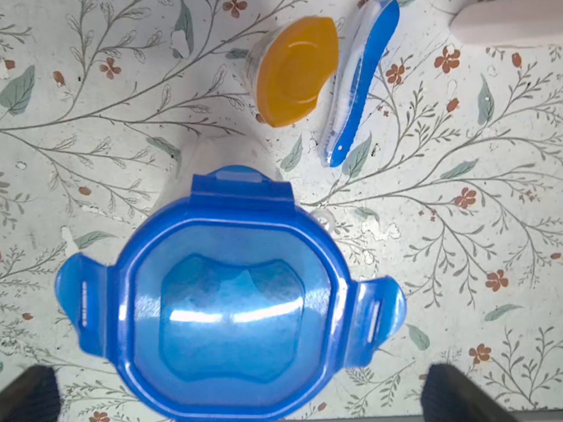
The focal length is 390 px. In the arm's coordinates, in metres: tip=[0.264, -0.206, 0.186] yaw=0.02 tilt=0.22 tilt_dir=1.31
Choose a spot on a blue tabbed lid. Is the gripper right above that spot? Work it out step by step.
Blue tabbed lid: at (230, 295)
Spot straight below the gripper: (245, 306)
Offset right in the picture ≈ -0.005 m
Offset up in the picture ≈ 0.003 m
Picture right, in the arm's axes = (cos(yaw), sin(yaw)) = (cos(0.02), sin(0.02)) = (1.000, 0.020)
Picture up, in the arm's axes = (-sin(yaw), cos(yaw)) = (-0.020, 1.000)
Move = offset right × picture right + offset up × picture up = -0.005 × (1.000, 0.020) + 0.003 × (-0.020, 1.000) = (-0.005, 0.003) m
Goal = tip + move = (0.264, -0.206) + (-0.005, 0.003) = (0.259, -0.203) m
Length of the move = √((-0.005)² + 0.003²) = 0.006 m
Lined up (within 0.02 m)? 0.006 < 0.02, so yes
